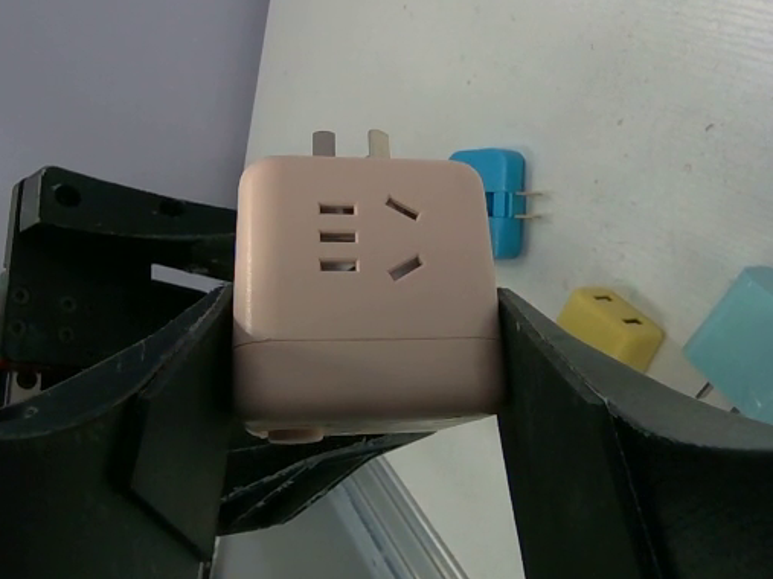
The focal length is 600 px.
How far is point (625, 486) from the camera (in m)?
0.068
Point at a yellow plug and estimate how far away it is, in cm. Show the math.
Position in the image: (596, 317)
Opposite edges: (569, 300), (655, 349)
Size in pixels = sqrt((655 - 569)^2 + (349 - 300)^2) = 99 px
True size ≈ 4.2 cm
Depth = focal length * true size / size in pixels = 600 * 4.2 / 99 = 25.5 cm
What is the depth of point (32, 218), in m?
0.180
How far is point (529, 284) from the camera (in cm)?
33.8
